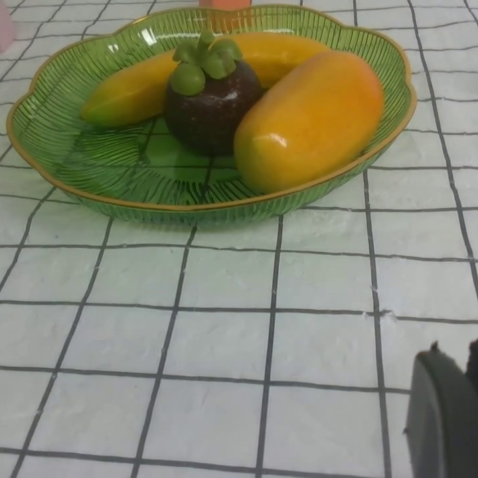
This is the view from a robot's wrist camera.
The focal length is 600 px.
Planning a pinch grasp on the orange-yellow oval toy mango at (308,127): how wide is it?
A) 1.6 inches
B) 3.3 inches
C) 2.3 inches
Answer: C)
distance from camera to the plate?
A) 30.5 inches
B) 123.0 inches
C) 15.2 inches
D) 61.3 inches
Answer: C)
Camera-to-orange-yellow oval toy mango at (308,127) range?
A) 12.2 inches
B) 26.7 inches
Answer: A)
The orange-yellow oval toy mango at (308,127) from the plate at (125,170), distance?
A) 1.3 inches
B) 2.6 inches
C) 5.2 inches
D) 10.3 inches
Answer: C)
